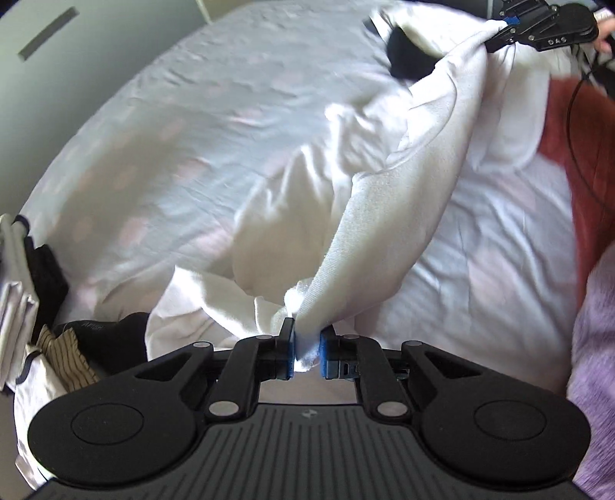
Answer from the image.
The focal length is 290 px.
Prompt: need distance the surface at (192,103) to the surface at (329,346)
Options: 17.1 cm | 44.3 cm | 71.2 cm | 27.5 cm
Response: 71.2 cm

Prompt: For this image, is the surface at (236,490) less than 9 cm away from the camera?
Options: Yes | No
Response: Yes

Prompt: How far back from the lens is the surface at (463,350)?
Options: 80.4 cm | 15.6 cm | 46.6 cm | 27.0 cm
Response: 27.0 cm

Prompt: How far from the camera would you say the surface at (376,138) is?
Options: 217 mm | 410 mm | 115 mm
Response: 410 mm

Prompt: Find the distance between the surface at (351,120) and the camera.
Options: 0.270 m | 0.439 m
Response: 0.439 m

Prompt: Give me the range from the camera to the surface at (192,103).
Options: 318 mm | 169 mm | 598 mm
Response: 598 mm

